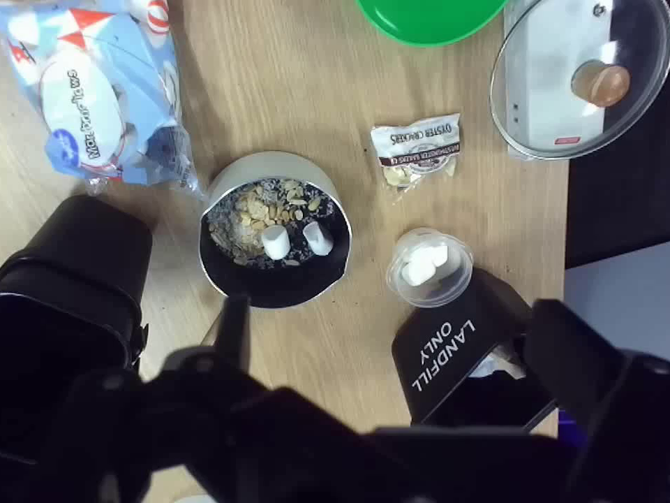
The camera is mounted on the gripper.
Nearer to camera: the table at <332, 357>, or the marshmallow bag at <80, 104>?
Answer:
It looks like the marshmallow bag is nearer.
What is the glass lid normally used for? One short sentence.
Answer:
It is used to cover a pot or pan while cooking.
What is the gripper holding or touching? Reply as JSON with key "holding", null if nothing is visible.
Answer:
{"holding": null}
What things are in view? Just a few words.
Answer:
Pot, glass lid, blue bag, oyster cracker packet, clear cup, black bins, green item
